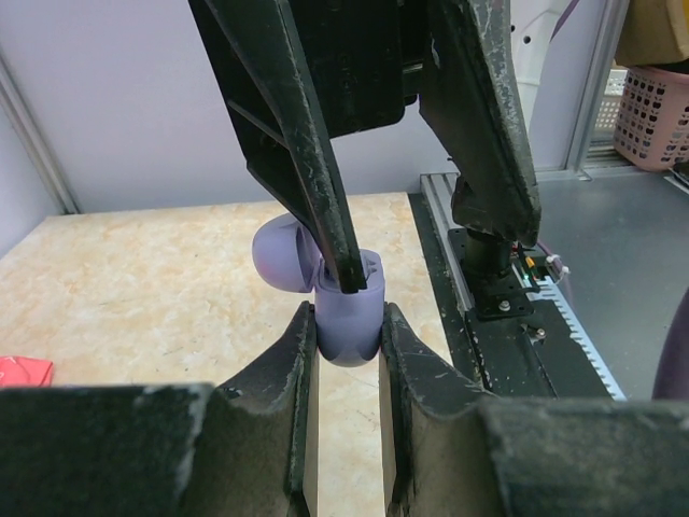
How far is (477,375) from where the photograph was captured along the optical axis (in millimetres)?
459

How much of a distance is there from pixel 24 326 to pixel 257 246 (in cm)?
61.5

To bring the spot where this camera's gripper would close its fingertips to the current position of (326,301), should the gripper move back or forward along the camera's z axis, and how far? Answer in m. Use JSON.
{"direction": "back", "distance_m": 0.036}

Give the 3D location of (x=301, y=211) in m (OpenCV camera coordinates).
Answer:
(-0.014, -0.013, 0.119)

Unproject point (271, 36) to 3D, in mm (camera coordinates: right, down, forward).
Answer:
(-17, -49, 92)

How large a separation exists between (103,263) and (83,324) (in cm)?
14.6

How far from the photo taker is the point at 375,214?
736 millimetres

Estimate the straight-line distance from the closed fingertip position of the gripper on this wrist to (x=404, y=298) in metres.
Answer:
0.417

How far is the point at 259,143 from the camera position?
0.474 feet

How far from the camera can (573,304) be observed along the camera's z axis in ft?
1.737

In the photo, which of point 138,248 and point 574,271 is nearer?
point 574,271

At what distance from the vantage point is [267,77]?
9.2 centimetres

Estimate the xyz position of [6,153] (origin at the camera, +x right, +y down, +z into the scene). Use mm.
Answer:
(-607, -187, 737)

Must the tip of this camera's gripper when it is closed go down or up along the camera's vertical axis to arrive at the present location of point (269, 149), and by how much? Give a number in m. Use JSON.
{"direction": "up", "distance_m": 0.057}

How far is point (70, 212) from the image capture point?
2.829 ft

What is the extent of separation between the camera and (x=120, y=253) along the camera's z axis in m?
0.694

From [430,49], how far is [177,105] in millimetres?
754

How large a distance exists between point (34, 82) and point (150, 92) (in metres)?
0.199

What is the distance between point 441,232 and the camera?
676mm

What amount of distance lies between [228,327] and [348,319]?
1.500 feet

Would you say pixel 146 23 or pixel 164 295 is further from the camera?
pixel 146 23

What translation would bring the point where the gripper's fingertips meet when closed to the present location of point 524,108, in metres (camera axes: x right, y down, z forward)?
(0.182, -0.177, 0.288)

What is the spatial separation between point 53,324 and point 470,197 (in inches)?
22.44

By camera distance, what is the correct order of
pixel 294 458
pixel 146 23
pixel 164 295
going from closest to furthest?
1. pixel 294 458
2. pixel 164 295
3. pixel 146 23

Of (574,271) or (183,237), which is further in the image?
(183,237)

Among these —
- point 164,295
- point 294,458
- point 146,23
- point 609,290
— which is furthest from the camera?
point 146,23

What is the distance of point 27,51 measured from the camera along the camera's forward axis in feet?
2.294
